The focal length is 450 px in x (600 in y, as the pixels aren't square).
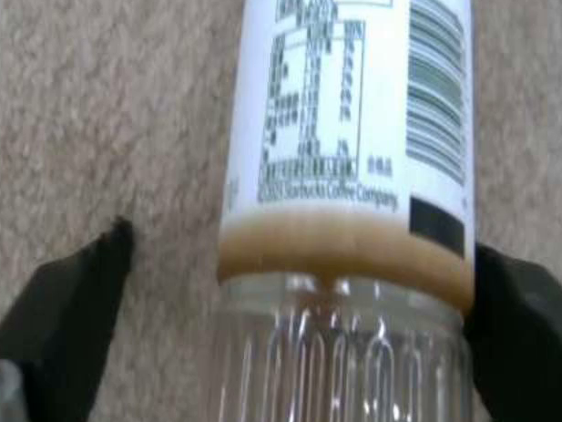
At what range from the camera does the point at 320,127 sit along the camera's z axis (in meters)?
0.075

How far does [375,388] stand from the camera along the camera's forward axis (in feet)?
0.240

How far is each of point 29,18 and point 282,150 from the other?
9.6 cm

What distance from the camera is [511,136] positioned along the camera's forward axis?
132mm

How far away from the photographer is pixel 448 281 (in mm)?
75

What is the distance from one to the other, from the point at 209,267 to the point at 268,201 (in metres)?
0.046

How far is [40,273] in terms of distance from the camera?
9.3 centimetres

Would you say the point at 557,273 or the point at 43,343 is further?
the point at 557,273

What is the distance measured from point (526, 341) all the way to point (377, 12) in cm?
5.9

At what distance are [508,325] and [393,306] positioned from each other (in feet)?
0.136

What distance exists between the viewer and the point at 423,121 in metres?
0.075

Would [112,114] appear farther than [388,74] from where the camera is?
Yes

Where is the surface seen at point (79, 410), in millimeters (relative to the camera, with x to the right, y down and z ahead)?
(-41, 31, 86)

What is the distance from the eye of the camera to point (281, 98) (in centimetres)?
7.9

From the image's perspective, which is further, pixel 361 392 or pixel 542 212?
pixel 542 212

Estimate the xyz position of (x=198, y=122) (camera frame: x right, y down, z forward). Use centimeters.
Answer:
(-2.3, -1.8, 12.4)

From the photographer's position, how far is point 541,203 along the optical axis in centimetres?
12.8
